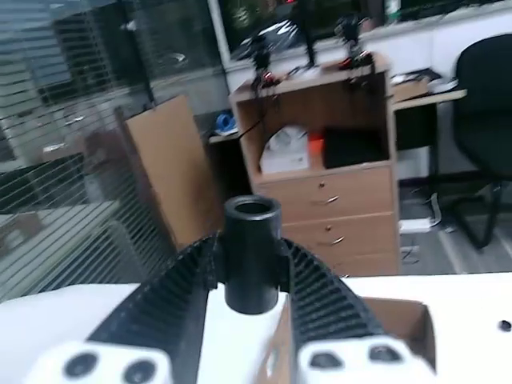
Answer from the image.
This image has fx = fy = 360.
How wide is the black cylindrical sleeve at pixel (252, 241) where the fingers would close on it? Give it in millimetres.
19mm

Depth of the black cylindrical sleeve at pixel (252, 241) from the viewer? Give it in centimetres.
12.9cm

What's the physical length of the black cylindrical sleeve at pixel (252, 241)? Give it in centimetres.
4.6cm

